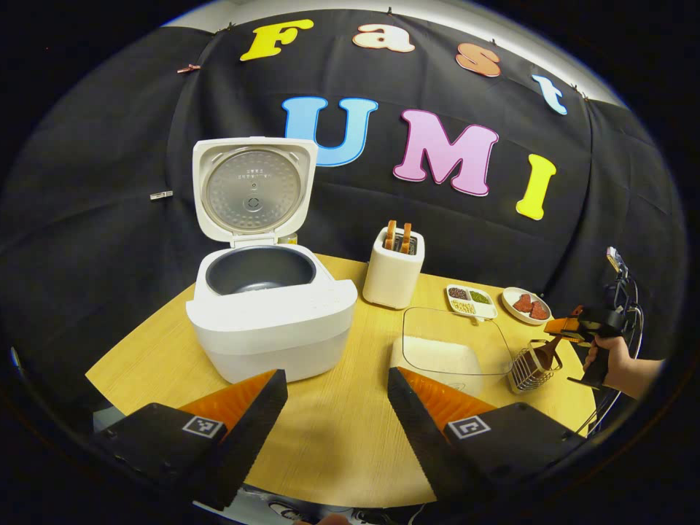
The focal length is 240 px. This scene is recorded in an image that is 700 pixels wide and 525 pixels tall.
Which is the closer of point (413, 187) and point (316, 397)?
point (316, 397)

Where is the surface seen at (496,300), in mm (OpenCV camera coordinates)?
(498, 139, 665)

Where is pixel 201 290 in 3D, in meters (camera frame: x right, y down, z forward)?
(-0.234, 0.050, 0.313)

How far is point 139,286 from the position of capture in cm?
63.8

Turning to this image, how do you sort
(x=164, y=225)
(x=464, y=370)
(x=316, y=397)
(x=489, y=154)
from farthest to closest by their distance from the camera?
1. (x=164, y=225)
2. (x=489, y=154)
3. (x=464, y=370)
4. (x=316, y=397)

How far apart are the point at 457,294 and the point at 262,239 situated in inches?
22.41

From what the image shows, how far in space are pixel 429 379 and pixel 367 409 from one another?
0.809ft

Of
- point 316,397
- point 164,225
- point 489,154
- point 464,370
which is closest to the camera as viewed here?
point 316,397

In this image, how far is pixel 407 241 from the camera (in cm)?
53.6

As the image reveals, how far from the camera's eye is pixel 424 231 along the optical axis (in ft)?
2.52

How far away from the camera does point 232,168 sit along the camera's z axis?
1.149ft

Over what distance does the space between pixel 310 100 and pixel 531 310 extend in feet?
3.56

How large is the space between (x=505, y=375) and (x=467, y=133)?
798 millimetres

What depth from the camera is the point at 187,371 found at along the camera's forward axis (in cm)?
28.7

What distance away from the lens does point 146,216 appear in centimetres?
63.0

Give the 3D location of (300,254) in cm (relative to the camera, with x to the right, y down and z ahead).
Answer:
(-9.8, -1.9, 45.2)

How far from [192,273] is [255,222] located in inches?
26.33

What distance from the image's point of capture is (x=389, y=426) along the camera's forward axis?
266 millimetres

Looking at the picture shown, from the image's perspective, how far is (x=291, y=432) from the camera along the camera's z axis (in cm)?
23.7

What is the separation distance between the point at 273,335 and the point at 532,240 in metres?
0.96

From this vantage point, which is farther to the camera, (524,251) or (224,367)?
(524,251)

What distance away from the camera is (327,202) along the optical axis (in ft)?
2.50
